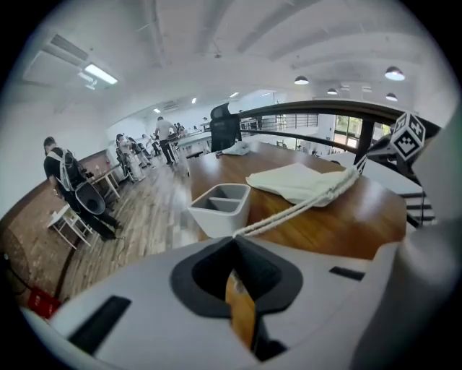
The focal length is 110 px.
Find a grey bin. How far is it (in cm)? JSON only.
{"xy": [227, 214], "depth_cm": 15.1}
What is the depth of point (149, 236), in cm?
105.9
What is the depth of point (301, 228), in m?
0.189
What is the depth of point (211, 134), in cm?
135.6
